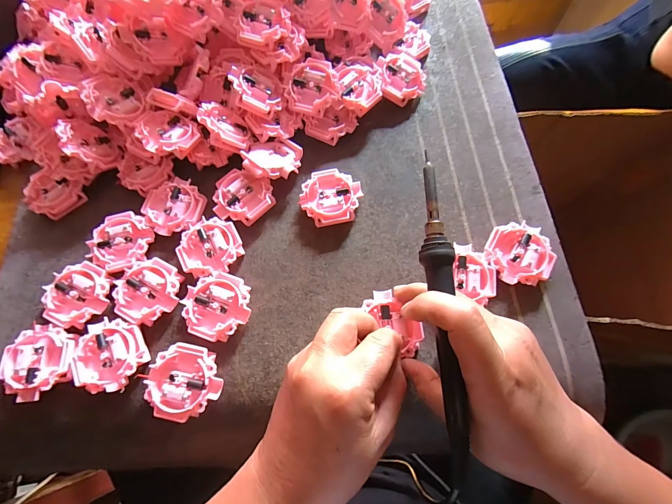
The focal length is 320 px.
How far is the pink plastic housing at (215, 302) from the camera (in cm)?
26.6
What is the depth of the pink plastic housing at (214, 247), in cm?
28.4
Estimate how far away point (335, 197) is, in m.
0.290
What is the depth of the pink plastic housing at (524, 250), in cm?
27.4
